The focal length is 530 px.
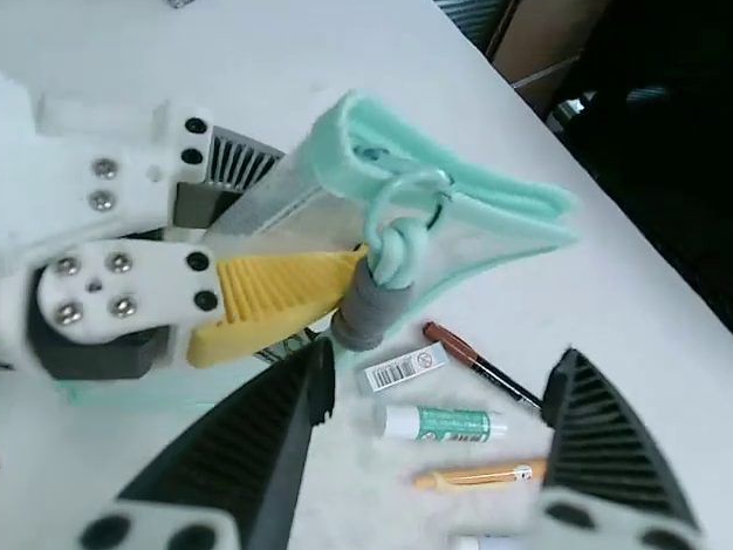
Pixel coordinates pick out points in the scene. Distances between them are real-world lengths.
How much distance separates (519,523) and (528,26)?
1.07 meters

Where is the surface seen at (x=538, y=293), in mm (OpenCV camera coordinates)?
(137, 15, 420)

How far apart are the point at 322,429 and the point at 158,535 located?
0.831ft

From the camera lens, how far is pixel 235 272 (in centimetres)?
14.7

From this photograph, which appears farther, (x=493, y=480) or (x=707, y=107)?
(x=707, y=107)

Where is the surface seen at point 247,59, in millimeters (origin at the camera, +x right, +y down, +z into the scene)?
(-99, -179, 443)

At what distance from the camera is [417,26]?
53.6 centimetres

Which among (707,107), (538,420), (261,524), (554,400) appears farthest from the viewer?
(707,107)

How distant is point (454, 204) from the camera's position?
13.1 centimetres

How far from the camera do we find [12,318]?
108mm

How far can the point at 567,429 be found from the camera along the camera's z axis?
0.336 ft

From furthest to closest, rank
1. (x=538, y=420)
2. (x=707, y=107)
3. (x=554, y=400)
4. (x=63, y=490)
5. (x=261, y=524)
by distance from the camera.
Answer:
1. (x=707, y=107)
2. (x=538, y=420)
3. (x=63, y=490)
4. (x=554, y=400)
5. (x=261, y=524)

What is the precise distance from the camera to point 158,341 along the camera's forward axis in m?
0.13

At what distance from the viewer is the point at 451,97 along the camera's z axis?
50.0cm

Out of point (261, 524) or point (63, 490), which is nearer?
point (261, 524)

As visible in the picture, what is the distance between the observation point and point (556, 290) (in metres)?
0.43

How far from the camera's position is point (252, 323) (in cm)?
14.2

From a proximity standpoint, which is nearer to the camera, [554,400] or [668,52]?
[554,400]

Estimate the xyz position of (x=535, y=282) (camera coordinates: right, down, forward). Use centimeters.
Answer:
(13.7, 0.6, 42.4)

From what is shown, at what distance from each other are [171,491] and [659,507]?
2.99 inches

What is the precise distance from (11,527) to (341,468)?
0.17 meters

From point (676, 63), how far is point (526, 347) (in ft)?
1.29

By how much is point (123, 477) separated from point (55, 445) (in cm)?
3.8
